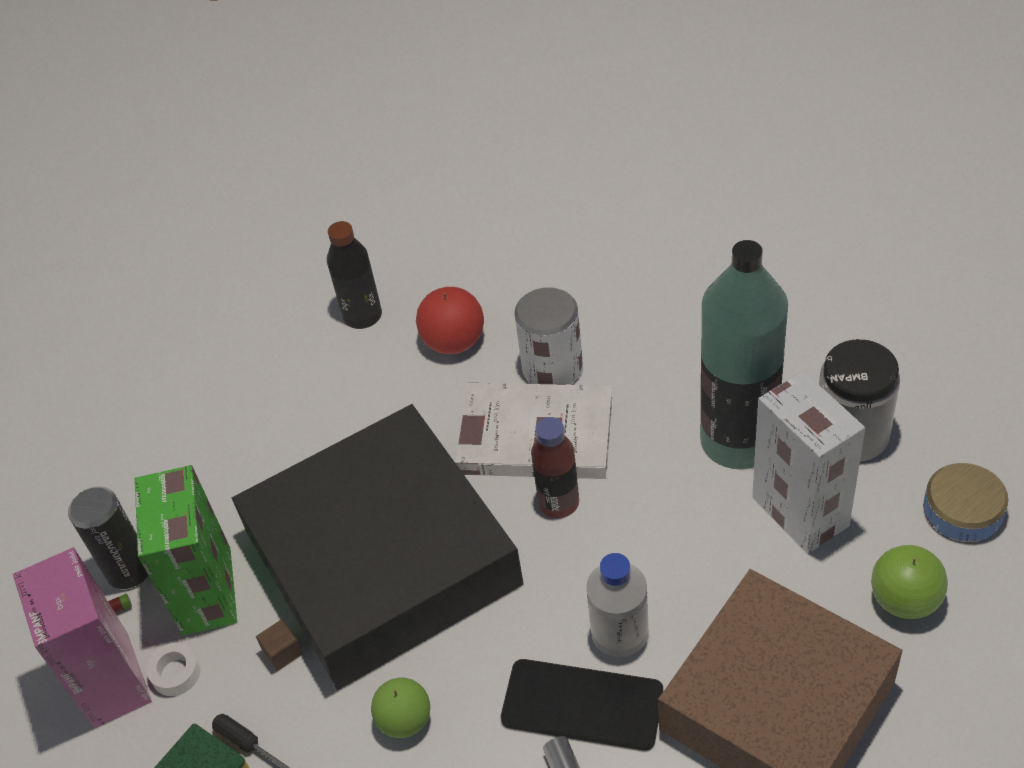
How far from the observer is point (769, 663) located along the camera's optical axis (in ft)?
4.569

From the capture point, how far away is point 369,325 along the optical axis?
1.809 metres

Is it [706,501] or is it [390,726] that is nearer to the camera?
[390,726]

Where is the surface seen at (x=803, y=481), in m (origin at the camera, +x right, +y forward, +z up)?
(0.298, 1.463, -0.100)

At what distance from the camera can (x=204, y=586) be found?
1.492 meters

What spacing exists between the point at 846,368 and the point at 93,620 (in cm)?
81.7

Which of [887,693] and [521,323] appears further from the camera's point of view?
[521,323]

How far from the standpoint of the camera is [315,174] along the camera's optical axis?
2.001 m

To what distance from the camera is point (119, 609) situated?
5.157ft

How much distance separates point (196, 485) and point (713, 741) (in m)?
0.587

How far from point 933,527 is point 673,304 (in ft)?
1.421

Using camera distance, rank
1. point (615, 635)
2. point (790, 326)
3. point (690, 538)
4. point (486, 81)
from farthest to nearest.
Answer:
point (486, 81), point (790, 326), point (690, 538), point (615, 635)

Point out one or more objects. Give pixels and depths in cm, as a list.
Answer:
- bottle [554, 469]: 153.0 cm

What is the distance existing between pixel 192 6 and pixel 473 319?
0.890 m

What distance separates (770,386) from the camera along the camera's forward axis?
151.8 centimetres

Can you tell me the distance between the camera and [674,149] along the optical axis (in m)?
1.963

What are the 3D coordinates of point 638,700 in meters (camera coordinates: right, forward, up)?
(0.128, 1.448, -0.321)

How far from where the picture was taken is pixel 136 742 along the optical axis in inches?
58.31
